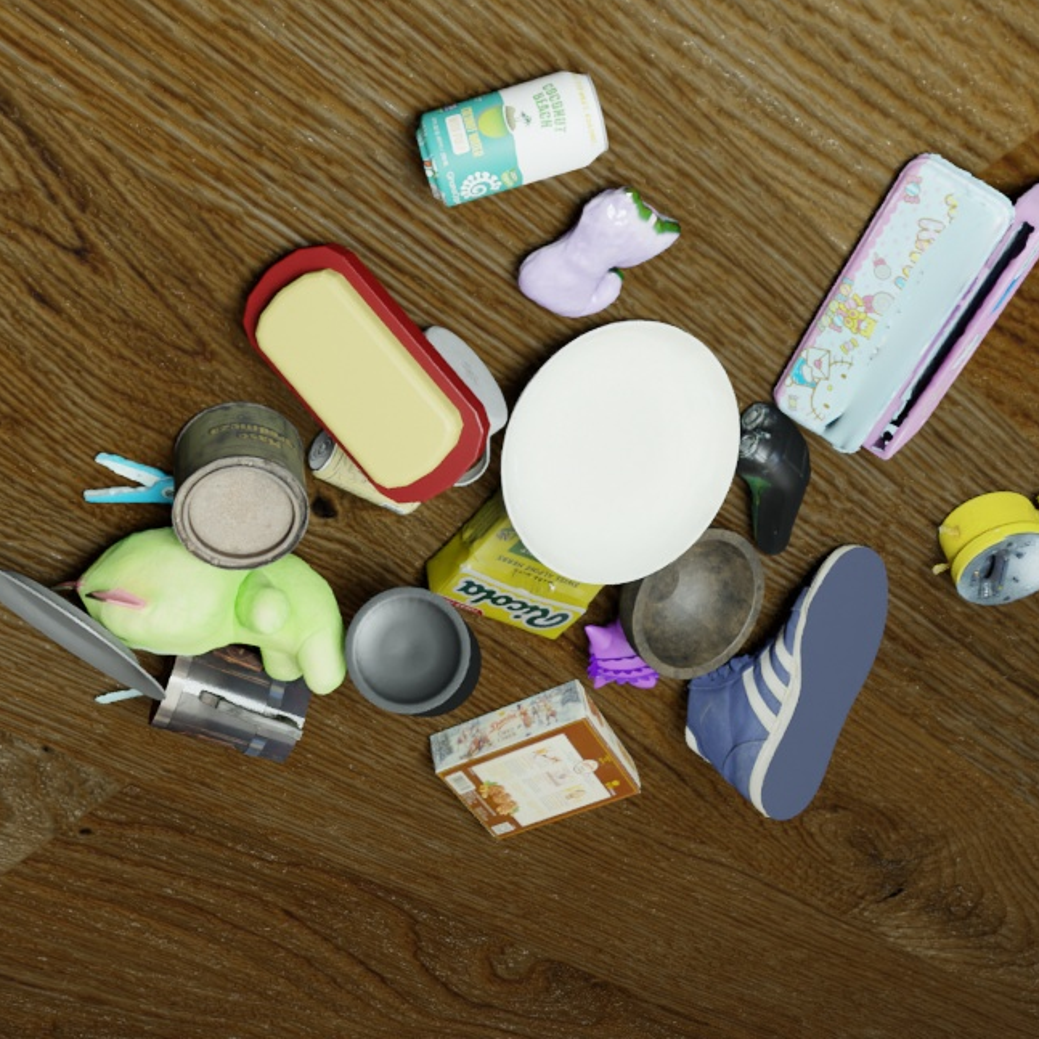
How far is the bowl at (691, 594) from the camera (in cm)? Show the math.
Opposite edges: (631, 644), (761, 556)
Real span across the view ≈ 12.1 cm
Span in pixels = √((761 - 631)² + (644 - 556)²) = 157 px
Focal length ≈ 1470 px
Depth = focal length · real span / span in pixels = 1470 · 12.1 / 157 = 113.3 cm
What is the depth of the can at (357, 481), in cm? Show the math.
Opposite edges: (314, 439), (411, 512)
Real span across the view ≈ 8.5 cm
Span in pixels = √((411 - 314)² + (512 - 439)²) = 121 px
Depth = focal length · real span / span in pixels = 1470 · 8.5 / 121 = 103.3 cm
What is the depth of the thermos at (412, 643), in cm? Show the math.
Opposite edges: (344, 651), (479, 651)
Real span across the view ≈ 10.1 cm
Span in pixels = 479 - 344 = 135 px
Depth = focal length · real span / span in pixels = 1470 · 10.1 / 135 = 110.0 cm
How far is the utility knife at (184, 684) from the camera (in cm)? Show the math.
Opposite edges: (96, 697), (282, 697)
Real span across the view ≈ 15.0 cm
Span in pixels = 282 - 96 = 186 px
Depth = focal length · real span / span in pixels = 1470 · 15.0 / 186 = 118.5 cm
